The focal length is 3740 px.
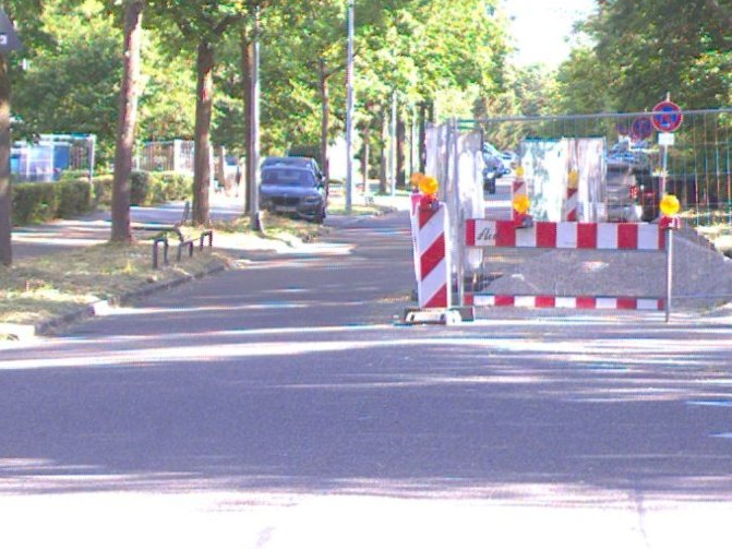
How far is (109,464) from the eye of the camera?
19170mm

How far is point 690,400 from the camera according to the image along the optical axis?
23.8 m

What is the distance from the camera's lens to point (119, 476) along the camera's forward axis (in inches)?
722

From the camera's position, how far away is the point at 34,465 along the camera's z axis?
19.2m

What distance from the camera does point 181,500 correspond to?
55.9ft

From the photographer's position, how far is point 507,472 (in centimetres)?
1828
